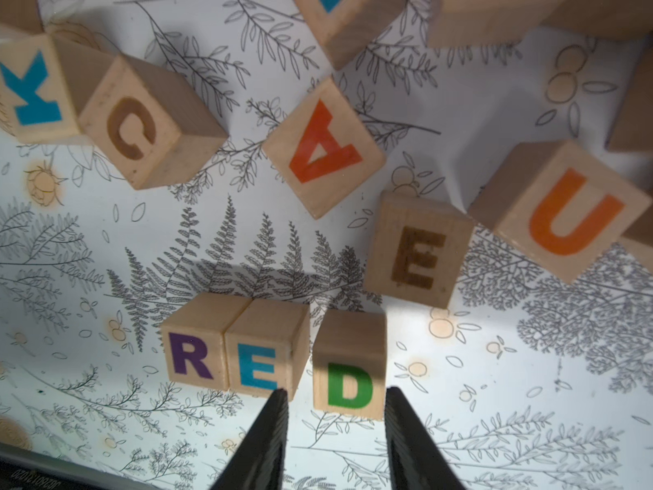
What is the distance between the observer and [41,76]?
0.096 metres

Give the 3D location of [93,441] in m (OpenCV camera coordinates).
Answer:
(-0.170, 0.133, 0.203)

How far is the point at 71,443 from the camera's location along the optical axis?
8.21 inches

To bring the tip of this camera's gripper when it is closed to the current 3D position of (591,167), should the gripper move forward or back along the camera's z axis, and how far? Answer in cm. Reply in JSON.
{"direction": "back", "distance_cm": 2.1}

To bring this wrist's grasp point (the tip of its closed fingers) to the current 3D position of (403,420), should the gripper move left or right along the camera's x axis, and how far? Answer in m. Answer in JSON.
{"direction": "right", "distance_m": 0.019}

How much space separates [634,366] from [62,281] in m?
0.292

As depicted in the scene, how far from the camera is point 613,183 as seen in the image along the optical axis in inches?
2.92

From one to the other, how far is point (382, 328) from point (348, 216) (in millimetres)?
48

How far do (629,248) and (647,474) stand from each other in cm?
11.4

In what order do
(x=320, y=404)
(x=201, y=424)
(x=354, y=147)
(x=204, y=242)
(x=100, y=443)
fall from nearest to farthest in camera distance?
(x=354, y=147) < (x=320, y=404) < (x=204, y=242) < (x=201, y=424) < (x=100, y=443)

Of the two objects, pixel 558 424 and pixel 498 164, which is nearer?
pixel 498 164

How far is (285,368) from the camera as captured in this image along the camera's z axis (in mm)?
112

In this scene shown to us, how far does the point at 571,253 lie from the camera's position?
8.1 centimetres

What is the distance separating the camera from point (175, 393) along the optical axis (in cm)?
17.2

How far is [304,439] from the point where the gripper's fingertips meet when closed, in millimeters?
89

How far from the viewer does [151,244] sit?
0.472 ft

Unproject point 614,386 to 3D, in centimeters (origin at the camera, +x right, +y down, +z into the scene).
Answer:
(12.8, 5.9, 11.8)

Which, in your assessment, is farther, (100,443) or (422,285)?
(100,443)

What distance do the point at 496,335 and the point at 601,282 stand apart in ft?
0.144

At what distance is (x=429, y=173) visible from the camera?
0.109m

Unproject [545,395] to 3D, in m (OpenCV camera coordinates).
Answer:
(0.103, 0.066, 0.126)

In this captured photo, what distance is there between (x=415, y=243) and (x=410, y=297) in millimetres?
18

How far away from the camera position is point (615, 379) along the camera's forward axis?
117 millimetres

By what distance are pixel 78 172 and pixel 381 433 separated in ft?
0.664

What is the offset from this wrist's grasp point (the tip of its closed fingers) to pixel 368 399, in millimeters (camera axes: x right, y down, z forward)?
(14, 6, 13)

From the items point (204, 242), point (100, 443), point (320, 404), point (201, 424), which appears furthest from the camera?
point (100, 443)

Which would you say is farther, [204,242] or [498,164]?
[204,242]
